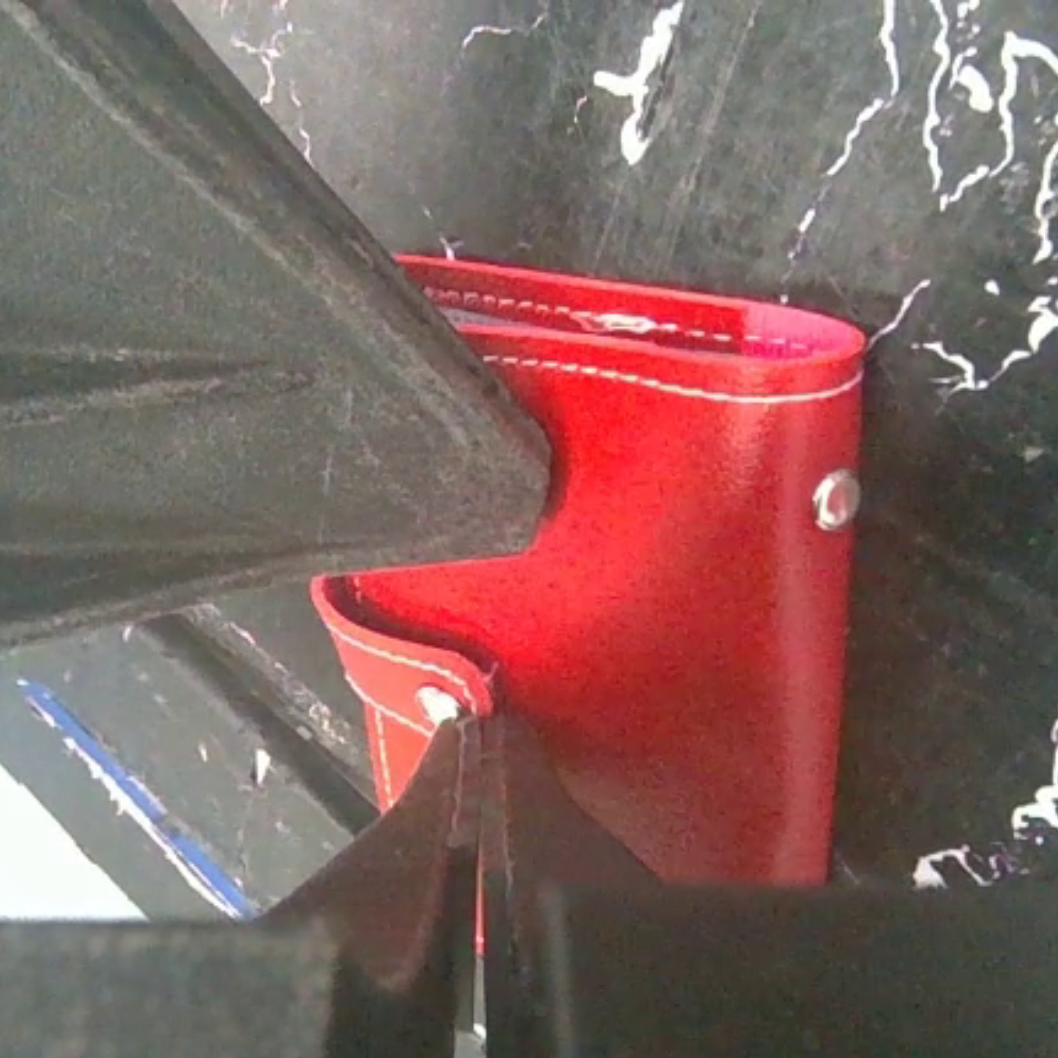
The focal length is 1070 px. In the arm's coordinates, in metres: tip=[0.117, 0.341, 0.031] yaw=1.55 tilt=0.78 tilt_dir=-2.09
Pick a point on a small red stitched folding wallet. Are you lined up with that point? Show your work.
Small red stitched folding wallet: pixel (646, 637)
Spot straight below the gripper: (569, 677)
Gap right in the image ≈ 0.022 m
Gap up in the image ≈ 0.024 m
Image right, in the arm's axes = (cos(yaw), sin(yaw)) = (cos(1.55), sin(1.55)) = (0.021, 1.000)
Image up, in the arm's axes = (-sin(yaw), cos(yaw)) = (-1.000, 0.021)
Move = gap right × image right + gap up × image up = 0.022 × (0.021, 1.000) + 0.024 × (-1.000, 0.021) = (-0.024, 0.023) m
Target = tip + move = (0.117, 0.341) + (-0.024, 0.023) = (0.093, 0.364) m
Length of the move = √((-0.024)² + 0.023²) = 0.033 m
Lined up (within 0.02 m)? 0.033 ≥ 0.02, so no
